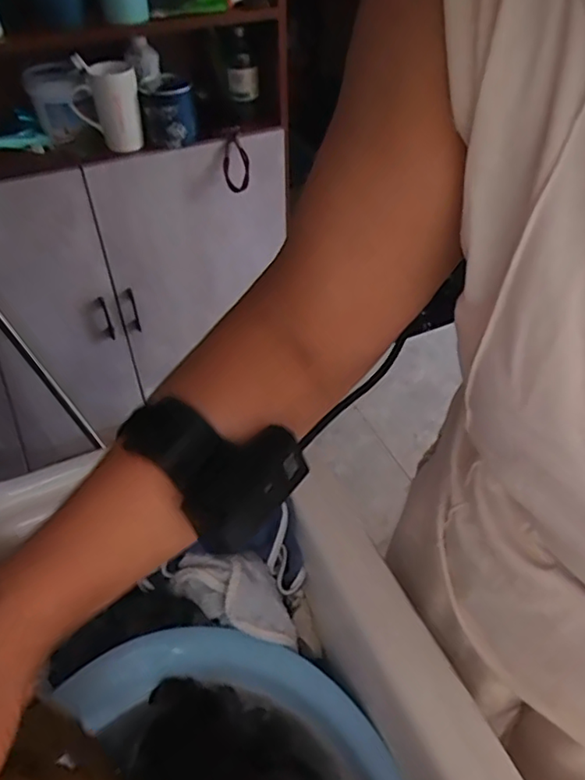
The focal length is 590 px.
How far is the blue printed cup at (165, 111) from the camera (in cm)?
119.7
